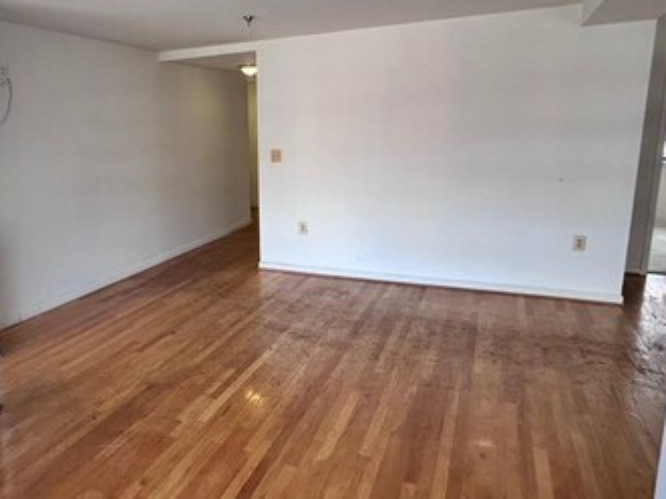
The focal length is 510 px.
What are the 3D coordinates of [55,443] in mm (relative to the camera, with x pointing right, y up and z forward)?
(-1317, -921, 2206)

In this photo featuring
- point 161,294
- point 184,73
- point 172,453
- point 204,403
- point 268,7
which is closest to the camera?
point 172,453

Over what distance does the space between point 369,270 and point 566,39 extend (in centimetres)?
240

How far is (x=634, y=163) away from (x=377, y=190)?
188cm

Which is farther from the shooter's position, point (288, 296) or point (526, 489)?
point (288, 296)

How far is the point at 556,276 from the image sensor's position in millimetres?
4676

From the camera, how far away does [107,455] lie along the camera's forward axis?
85.4 inches

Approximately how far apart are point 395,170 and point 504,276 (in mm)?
1283

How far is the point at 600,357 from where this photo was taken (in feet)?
11.9

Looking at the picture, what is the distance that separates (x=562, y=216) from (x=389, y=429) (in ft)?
8.90

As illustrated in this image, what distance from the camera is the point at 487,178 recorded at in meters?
4.62

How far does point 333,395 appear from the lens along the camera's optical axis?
2.87m

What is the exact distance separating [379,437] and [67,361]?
1.96 m

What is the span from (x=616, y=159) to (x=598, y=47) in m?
0.85

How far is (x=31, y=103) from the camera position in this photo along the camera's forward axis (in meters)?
3.53

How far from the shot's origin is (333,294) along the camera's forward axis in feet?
15.1

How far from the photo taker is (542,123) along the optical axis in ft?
14.6

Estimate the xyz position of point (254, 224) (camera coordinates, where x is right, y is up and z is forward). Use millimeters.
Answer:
(-1249, 384, 7554)

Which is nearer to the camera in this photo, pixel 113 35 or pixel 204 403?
pixel 204 403

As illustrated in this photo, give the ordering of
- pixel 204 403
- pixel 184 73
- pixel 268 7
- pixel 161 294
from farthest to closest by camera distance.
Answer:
pixel 184 73
pixel 161 294
pixel 268 7
pixel 204 403

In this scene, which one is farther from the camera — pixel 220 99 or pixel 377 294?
pixel 220 99

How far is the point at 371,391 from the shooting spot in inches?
116

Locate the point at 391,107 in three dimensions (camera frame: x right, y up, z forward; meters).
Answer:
(0.44, 1.26, 4.68)
